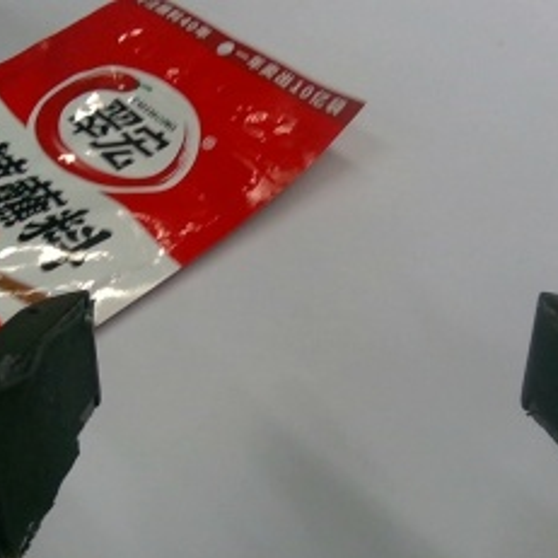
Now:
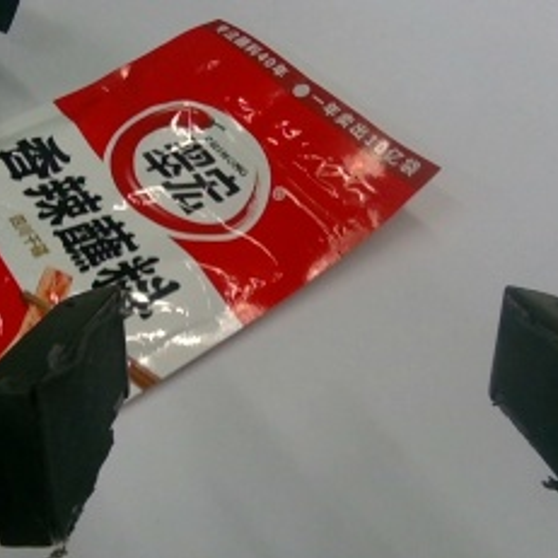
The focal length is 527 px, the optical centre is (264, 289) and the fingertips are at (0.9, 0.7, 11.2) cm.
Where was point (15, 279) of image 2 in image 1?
out of view
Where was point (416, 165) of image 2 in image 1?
[341, 104]
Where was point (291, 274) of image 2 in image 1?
[226, 216]
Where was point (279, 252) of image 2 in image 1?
[212, 197]
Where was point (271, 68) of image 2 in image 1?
[194, 31]
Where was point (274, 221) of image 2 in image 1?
[205, 169]
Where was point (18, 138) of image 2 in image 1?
out of view
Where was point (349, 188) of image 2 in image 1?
[278, 132]
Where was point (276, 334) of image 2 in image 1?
[214, 277]
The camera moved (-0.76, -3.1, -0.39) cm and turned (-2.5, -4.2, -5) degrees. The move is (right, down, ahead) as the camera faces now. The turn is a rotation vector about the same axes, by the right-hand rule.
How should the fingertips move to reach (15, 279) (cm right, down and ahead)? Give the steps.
Match in image 1: out of view, so can't triangulate
Estimated depth ≈ 18.8 cm
Right of the camera = (x - centre x) * depth / focal length = (15 - 264) * 18.8 / 527 = -8.9 cm
Down from the camera = (y - centre y) * depth / focal length = (279 - 289) * 18.8 / 527 = -0.4 cm
From the fingertips = (right, down, depth) - fingertips = (-8.9, -0.4, 18.8) - (0.9, 0.7, 11.2) = (-9.8, -1.1, 7.6) cm
Would the fingertips close on that exact spot? no
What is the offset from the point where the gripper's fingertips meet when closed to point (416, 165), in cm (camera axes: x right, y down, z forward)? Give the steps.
Match in image 1: (341, 104)
Lens distortion: small
Corrected for the turn = (341, 104) rotated by (2.5, 4.2, 5) degrees = (400, 84)
Parallax in y = 84 - 165 = -81 px
Pixels from centre = 84 - 289 = -205 px
Depth = (focal length * move down - pixels from centre * move ahead) / parallax = (527 * (-3.1) - (-205) * (-0.39)) / (-81) = (-1633.7 - 79.95) / (-81) = -1713.65 / (-81) = 21.2 cm
Right of the camera = (x - centre x) * depth / focal length = (416 - 264) * 21.2 / 527 = 6.1 cm
Down from the camera = (y - centre y) * depth / focal length = (165 - 289) * 21.2 / 527 = -5.0 cm
From the fingertips = (right, down, depth) - fingertips = (6.1, -5.0, 21.2) - (0.9, 0.7, 11.2) = (5.2, -5.7, 10.0) cm
Would the fingertips close on that exact spot? no
